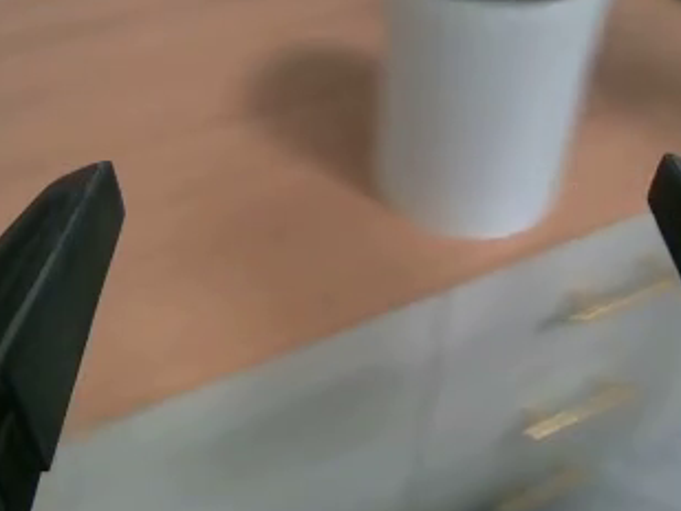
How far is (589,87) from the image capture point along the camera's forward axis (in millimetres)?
721

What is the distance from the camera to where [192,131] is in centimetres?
65.7

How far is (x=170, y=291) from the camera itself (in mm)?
530

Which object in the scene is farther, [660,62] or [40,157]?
[660,62]

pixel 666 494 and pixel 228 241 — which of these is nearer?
pixel 228 241

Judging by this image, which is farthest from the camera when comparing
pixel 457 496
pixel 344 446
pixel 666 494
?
pixel 666 494

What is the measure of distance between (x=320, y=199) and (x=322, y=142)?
74 millimetres

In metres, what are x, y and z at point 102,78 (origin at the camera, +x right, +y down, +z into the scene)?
(-0.240, -0.179, 0.710)

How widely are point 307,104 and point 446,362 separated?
28.0 centimetres

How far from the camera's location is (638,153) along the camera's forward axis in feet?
2.154

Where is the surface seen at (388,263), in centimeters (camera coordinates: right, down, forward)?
(3.7, 0.5, 55.3)

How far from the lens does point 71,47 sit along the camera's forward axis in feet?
2.449

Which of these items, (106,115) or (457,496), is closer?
(106,115)

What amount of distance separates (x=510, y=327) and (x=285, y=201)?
26.1cm

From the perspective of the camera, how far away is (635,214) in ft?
2.087

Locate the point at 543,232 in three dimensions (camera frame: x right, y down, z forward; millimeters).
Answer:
(166, -20, 587)

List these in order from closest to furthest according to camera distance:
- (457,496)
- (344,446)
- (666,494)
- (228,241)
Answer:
(228,241) → (344,446) → (457,496) → (666,494)

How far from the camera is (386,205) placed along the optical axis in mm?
595

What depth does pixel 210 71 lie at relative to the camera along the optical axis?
721 millimetres

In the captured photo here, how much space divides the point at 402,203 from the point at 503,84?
145 millimetres

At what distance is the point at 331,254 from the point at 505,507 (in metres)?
0.571

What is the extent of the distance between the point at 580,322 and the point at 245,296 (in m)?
0.400

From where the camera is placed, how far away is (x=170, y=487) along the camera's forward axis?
1.957 ft
